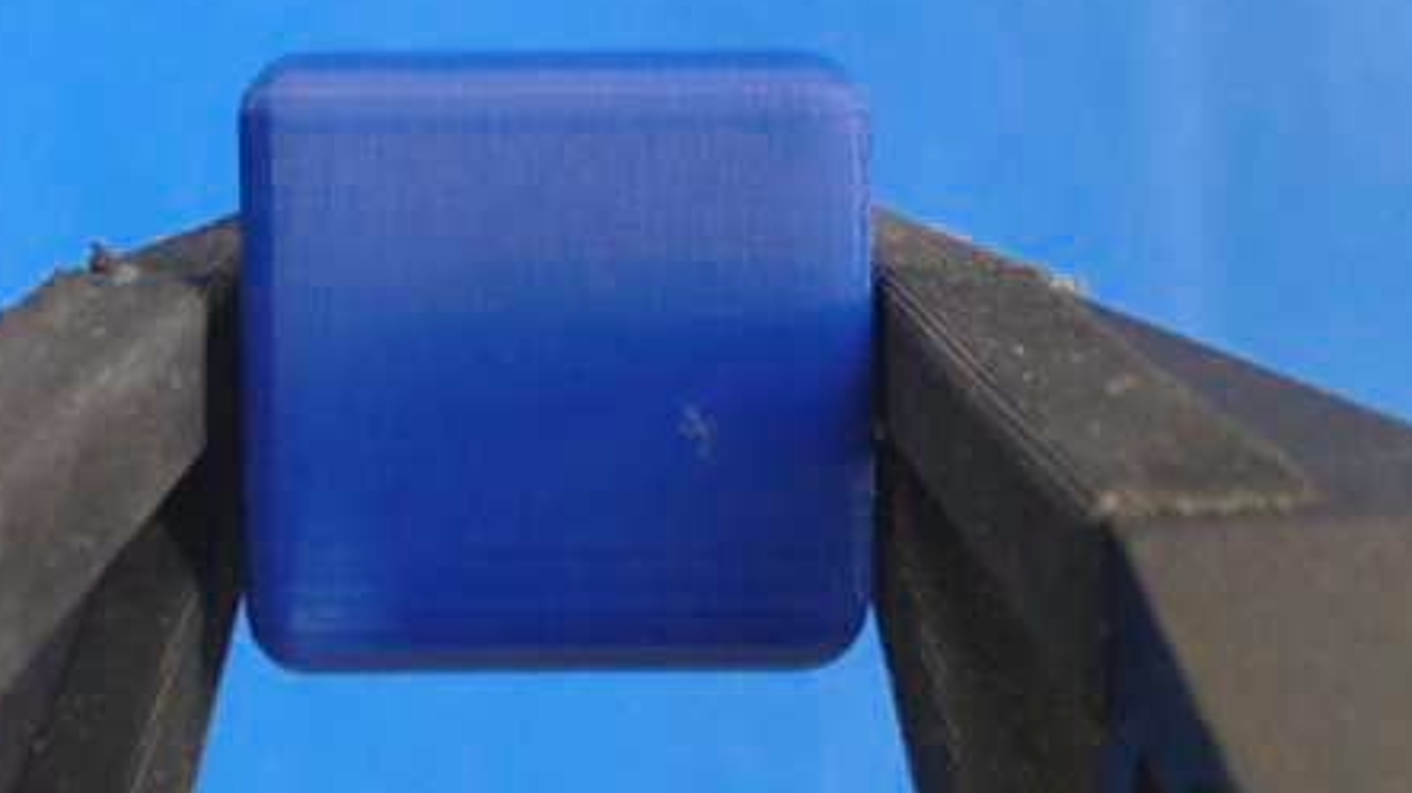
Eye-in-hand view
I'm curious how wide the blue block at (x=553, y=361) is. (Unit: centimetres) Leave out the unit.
4.2
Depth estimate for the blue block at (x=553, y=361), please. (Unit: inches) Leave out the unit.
5.4
